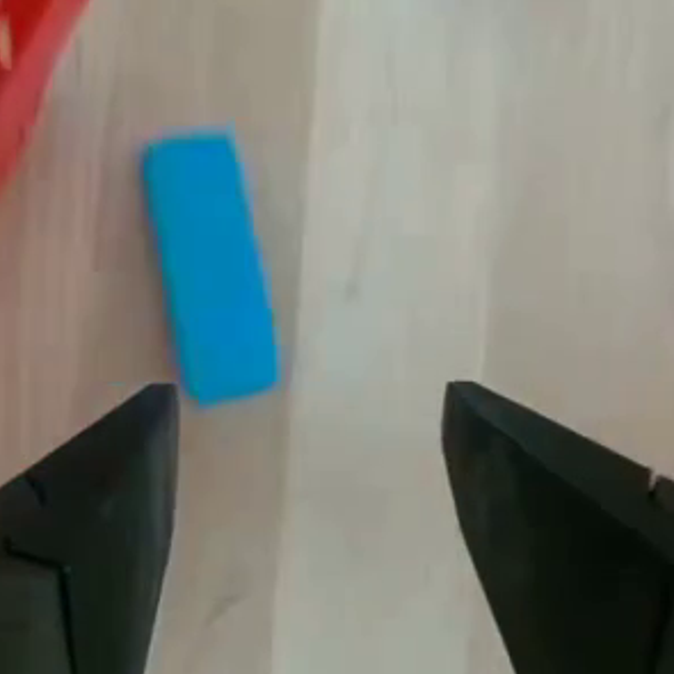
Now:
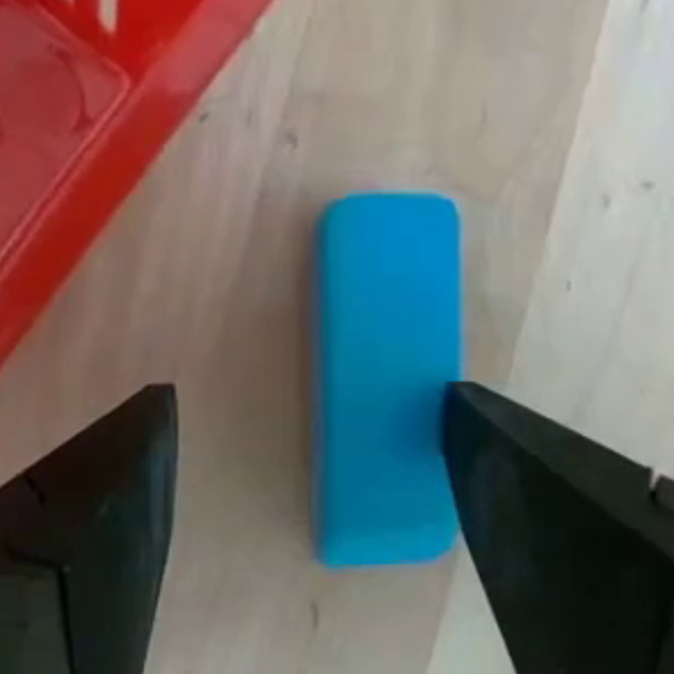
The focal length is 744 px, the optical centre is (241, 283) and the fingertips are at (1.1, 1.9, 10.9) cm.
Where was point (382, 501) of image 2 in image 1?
[218, 343]
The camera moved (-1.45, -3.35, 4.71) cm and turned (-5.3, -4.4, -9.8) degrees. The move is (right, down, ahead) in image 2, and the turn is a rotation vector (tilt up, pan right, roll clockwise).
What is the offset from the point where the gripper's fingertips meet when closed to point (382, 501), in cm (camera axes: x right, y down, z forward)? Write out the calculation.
In image 1: (218, 343)
Lens distortion: small
Corrected for the turn = (218, 343) rotated by (5.3, 4.4, 9.8) degrees = (271, 274)
Disparity in y = 274 - 501 = -227 px
Pixels from centre = 274 - 283 = -9 px
Depth = (focal length * move down - pixels from centre * move ahead) / disparity = (744 * (-3.35) - (-9) * 4.71) / (-227) = (-2492.4 - (-42.39)) / (-227) = -2450.01 / (-227) = 10.8 cm
Right of the camera = (x - centre x) * depth / focal length = (382 - 241) * 10.8 / 744 = 2.0 cm
Down from the camera = (y - centre y) * depth / focal length = (501 - 283) * 10.8 / 744 = 3.2 cm
Offset = (right, down, depth) - fingertips = (2.0, 3.2, 10.8) - (1.1, 1.9, 10.9) = (0.9, 1.3, -0.1) cm
Is that point where the fingertips would close? maybe
